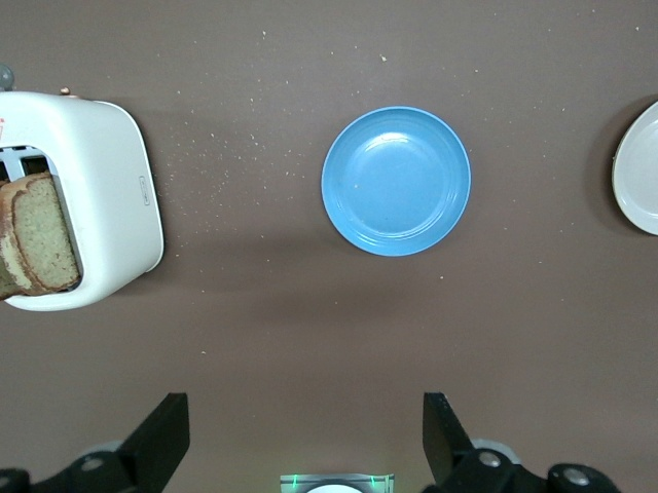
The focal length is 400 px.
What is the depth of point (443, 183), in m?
0.541
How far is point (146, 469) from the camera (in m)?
0.117
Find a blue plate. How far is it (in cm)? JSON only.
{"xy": [396, 174], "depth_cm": 54.1}
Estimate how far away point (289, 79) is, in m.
0.515
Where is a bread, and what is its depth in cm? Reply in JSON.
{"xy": [37, 256], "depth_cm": 35.4}
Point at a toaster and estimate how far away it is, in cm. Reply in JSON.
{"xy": [87, 141], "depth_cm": 40.3}
